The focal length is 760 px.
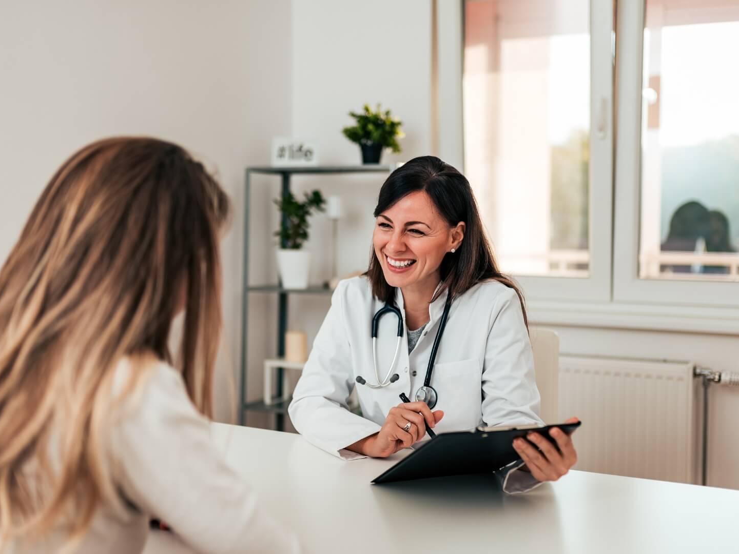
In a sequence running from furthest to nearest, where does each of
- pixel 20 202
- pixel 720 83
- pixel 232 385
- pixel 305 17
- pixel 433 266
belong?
pixel 305 17
pixel 720 83
pixel 20 202
pixel 433 266
pixel 232 385

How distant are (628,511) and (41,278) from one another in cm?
90

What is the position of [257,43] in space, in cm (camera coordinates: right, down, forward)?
(-47, -97, 318)

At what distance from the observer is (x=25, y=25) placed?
2.24 m

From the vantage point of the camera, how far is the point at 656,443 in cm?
255

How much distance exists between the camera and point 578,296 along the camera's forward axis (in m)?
2.89

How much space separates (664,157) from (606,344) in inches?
28.8

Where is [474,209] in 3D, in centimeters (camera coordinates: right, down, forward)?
(25, -16, 177)

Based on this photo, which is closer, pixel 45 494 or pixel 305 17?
pixel 45 494

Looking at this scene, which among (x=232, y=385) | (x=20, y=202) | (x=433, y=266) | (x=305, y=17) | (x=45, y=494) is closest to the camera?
(x=45, y=494)

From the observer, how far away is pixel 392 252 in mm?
1707

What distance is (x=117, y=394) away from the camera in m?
0.72

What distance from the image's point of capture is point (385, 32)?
3162mm

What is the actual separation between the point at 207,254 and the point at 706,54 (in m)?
2.43

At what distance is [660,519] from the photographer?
112cm

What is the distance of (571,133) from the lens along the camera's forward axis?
9.61 feet

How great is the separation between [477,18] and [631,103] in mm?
756

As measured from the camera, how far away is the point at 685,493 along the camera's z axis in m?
1.24

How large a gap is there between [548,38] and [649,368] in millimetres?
1337

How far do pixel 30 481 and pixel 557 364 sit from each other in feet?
4.31

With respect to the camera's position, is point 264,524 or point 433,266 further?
point 433,266

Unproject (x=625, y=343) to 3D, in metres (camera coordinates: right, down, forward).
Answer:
(0.93, 0.24, 2.71)

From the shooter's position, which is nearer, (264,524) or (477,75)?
(264,524)
